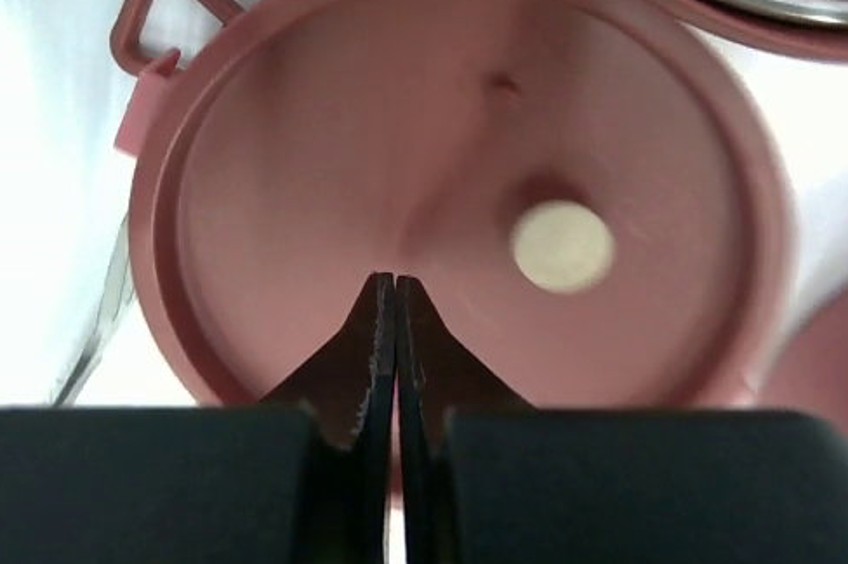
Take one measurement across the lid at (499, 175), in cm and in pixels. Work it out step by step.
Physical size ≈ 13.4 cm
Opposite edges: (136, 172), (779, 179)
Size in the image = √((779 - 136)² + (179 - 172)²) = 643 px
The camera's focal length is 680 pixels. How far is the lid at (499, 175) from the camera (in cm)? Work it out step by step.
Depth = focal length · physical size / size in the image = 680 · 13.4 / 643 = 14.2 cm
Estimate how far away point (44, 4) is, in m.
0.20
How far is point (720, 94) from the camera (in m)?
0.13
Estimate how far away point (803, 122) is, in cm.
19.8
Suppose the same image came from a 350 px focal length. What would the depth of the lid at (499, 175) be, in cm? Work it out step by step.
Depth = focal length · physical size / size in the image = 350 · 13.4 / 643 = 7.3 cm
